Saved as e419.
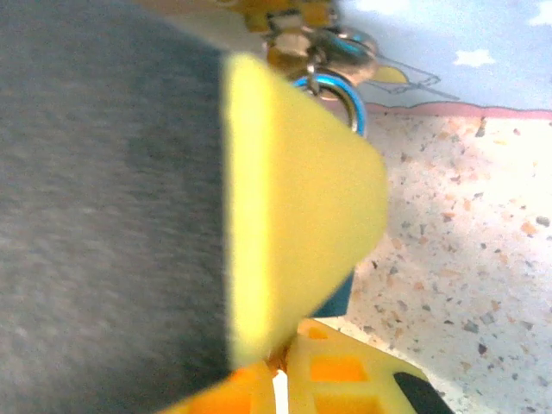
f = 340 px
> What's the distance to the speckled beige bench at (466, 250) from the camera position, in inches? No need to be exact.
3
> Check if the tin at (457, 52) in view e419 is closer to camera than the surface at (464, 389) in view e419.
yes
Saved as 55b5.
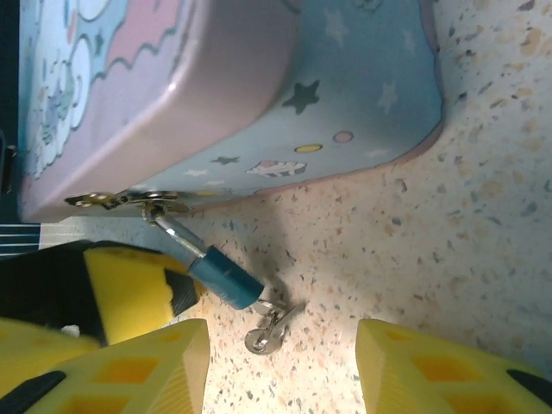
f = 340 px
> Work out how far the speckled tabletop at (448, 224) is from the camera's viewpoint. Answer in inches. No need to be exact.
3
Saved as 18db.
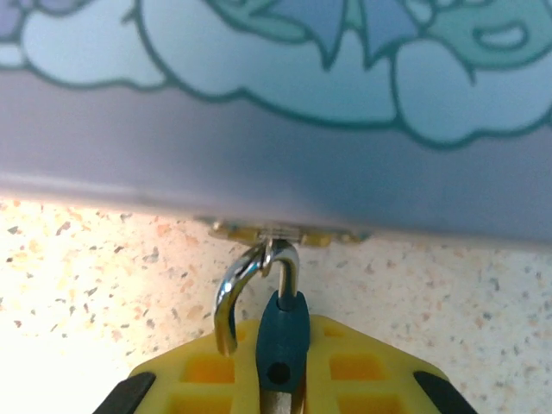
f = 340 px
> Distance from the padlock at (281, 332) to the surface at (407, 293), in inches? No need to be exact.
2
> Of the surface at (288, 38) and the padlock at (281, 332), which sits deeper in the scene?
padlock at (281, 332)
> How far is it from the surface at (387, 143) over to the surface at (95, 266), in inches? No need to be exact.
4
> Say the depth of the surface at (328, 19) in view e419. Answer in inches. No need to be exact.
2
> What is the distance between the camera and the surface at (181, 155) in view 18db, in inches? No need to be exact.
2
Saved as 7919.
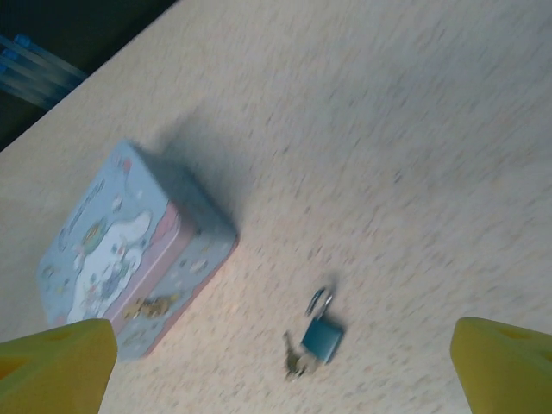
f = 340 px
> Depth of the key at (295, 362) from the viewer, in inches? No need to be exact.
10
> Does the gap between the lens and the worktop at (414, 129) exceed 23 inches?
no
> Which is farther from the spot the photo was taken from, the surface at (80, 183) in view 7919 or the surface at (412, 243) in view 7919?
surface at (80, 183) in view 7919
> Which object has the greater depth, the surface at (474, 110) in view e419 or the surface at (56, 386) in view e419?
surface at (474, 110) in view e419
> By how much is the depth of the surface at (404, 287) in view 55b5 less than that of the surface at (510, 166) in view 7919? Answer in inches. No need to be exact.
4
